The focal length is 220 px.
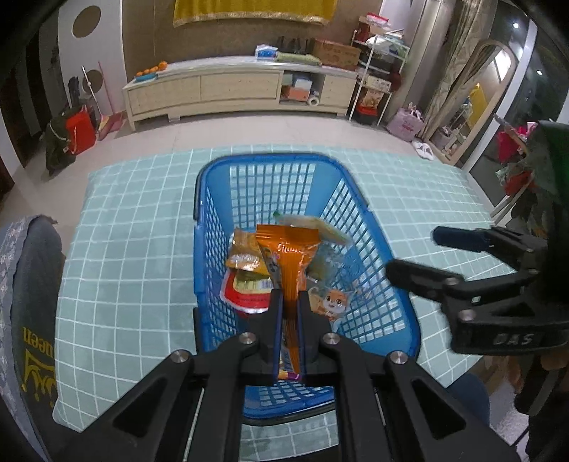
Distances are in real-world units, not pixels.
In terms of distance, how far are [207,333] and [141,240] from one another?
267 mm

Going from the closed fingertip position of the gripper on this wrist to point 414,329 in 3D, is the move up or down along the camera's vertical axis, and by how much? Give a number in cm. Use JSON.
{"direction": "down", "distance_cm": 4.6}

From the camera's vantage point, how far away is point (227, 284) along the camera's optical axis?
241 millimetres

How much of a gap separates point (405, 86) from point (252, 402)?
2035mm

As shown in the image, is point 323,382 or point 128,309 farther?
point 128,309

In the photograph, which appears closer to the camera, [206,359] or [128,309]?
[206,359]

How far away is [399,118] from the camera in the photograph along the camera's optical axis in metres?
1.44

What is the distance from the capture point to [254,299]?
24.3 centimetres

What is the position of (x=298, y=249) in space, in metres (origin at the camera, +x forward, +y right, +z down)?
(0.130, 0.006, 0.006)

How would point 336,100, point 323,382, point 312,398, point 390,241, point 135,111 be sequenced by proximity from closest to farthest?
1. point 323,382
2. point 312,398
3. point 390,241
4. point 135,111
5. point 336,100

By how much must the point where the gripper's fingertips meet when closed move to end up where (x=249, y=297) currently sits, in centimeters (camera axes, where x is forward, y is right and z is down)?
(11.3, -4.3, 3.3)

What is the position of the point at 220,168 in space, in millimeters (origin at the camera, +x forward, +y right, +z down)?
(235, -78, -81)

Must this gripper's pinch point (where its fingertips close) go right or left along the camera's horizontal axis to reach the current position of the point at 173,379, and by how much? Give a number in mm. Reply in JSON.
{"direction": "left", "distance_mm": 35}

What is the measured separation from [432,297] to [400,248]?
31.2 centimetres

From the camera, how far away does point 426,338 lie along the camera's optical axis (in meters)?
0.28

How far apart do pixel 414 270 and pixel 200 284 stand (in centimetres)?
14.9

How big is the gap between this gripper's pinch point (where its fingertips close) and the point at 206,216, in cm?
12.0

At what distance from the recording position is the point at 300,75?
1.25 m

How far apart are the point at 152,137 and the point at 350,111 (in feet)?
5.01

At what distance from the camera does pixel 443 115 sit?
1.41 m

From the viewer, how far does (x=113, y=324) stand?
0.23 metres

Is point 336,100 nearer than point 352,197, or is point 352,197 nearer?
point 352,197

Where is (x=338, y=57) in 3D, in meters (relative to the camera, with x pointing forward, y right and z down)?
(1.146, 0.370, -1.324)

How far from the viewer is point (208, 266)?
7.26 inches

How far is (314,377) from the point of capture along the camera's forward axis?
6.2 centimetres

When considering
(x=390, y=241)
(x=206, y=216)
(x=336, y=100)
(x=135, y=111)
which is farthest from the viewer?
(x=336, y=100)

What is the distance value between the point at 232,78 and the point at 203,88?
20.7 centimetres
